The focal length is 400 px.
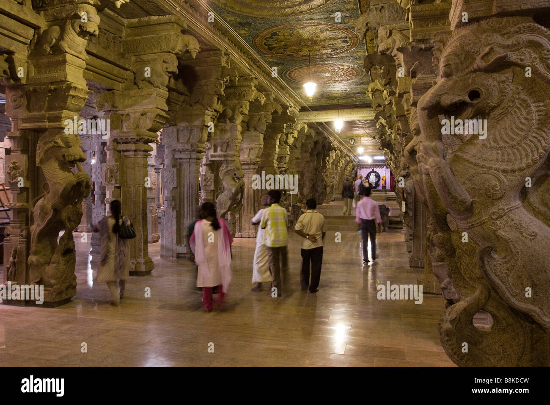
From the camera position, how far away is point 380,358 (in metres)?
3.78

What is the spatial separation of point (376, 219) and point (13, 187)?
259 inches

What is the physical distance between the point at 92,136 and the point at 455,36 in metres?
11.9

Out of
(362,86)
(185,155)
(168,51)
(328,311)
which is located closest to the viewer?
(328,311)

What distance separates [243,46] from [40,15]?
17.8 ft

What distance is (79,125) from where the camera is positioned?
5781 millimetres

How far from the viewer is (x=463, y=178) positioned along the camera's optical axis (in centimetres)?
265

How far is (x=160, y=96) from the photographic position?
7.41 m

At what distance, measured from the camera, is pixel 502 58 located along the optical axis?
2.55 meters

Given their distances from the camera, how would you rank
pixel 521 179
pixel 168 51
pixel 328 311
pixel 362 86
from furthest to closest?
pixel 362 86 > pixel 168 51 > pixel 328 311 > pixel 521 179

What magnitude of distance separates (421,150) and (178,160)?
310 inches

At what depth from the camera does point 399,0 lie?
5008mm

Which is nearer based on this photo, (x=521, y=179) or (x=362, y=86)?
(x=521, y=179)

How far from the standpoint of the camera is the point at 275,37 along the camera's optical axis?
9.49 metres

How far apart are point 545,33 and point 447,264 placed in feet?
5.39

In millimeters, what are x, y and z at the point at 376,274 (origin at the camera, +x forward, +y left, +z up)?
(7555, -1916, -1358)

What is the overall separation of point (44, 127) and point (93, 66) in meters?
1.84

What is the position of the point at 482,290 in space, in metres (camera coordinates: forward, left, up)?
(2.66, -1.38, -0.58)

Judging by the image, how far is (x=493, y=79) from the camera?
104 inches

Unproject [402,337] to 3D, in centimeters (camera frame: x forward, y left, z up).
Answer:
(432, -138, -145)

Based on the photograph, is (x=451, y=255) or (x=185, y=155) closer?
(x=451, y=255)

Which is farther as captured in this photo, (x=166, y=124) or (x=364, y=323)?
(x=166, y=124)

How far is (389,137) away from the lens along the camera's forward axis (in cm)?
1630
